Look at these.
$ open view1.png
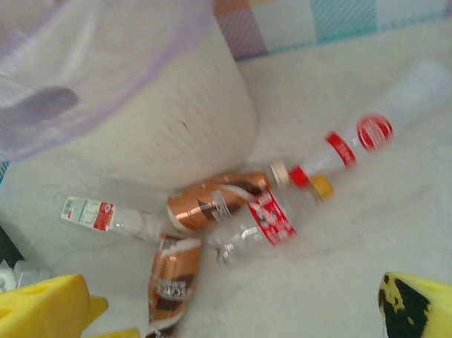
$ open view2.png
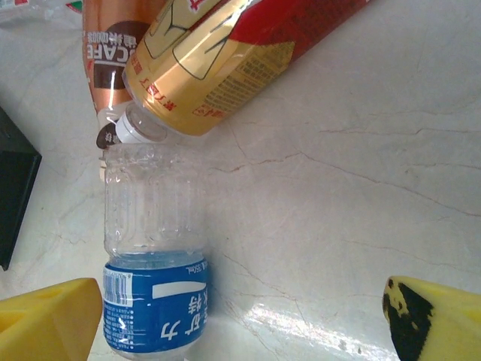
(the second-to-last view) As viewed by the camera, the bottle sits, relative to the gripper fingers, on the right.
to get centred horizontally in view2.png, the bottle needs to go right.
